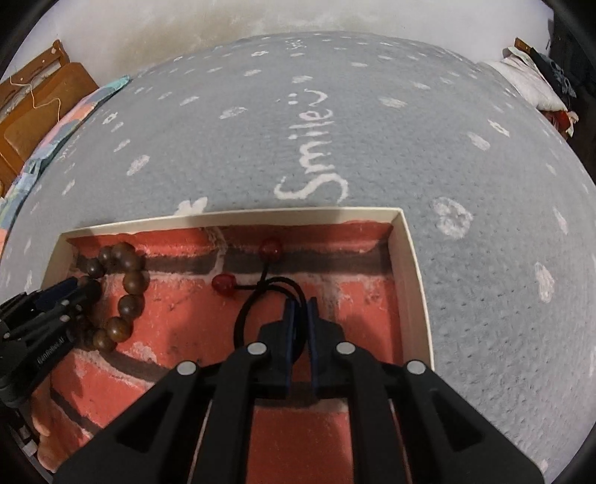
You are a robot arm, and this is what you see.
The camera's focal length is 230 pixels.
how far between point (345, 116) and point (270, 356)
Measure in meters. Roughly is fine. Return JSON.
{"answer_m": 0.26}
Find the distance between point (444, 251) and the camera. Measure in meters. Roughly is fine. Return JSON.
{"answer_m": 0.14}
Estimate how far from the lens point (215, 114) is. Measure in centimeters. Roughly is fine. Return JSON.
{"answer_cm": 28}
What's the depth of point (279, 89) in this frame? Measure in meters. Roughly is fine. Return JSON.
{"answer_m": 0.31}
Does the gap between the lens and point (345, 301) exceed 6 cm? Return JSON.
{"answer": true}
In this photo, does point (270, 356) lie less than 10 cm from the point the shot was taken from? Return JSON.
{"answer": true}
